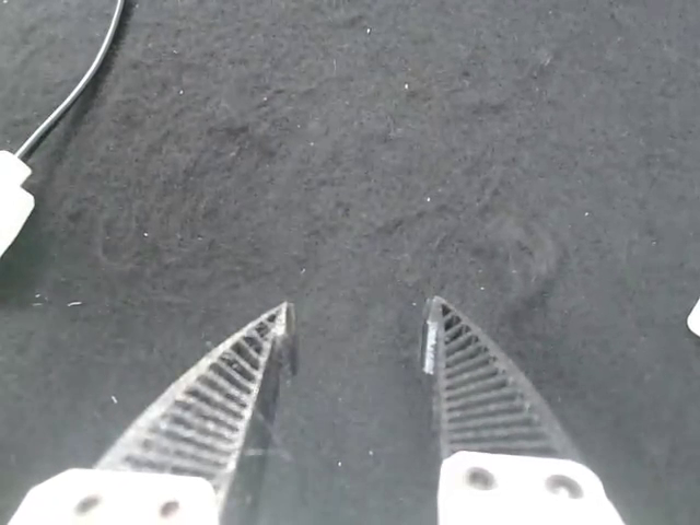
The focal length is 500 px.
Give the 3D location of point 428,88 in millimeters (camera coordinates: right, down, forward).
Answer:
(33, -64, 192)

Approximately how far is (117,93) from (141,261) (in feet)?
0.219

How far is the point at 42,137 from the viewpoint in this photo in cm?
18.9

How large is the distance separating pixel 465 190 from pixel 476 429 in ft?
0.366

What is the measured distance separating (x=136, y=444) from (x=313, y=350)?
94 mm

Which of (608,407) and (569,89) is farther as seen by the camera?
(569,89)

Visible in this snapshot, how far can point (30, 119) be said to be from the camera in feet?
0.623

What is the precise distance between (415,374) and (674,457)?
91mm

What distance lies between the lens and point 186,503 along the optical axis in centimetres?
7.3

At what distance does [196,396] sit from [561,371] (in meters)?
0.130

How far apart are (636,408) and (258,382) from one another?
0.139 meters

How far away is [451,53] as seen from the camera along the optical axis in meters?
0.195

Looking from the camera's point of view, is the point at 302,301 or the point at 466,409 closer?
the point at 466,409

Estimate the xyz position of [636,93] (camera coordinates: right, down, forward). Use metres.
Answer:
(0.112, -0.062, 0.192)

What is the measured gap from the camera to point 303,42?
196 millimetres

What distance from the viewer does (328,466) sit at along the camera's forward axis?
6.61 inches

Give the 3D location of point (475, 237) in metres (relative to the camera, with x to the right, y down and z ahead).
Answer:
(0.048, -0.006, 0.182)

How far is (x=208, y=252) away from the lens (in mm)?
181

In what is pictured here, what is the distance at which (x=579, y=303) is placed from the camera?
0.177m

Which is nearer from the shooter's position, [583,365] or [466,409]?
[466,409]

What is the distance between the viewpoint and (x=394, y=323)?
17.6cm

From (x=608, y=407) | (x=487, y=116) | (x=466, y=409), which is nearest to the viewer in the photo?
(x=466, y=409)

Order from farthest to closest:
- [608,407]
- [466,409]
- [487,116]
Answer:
[487,116]
[608,407]
[466,409]
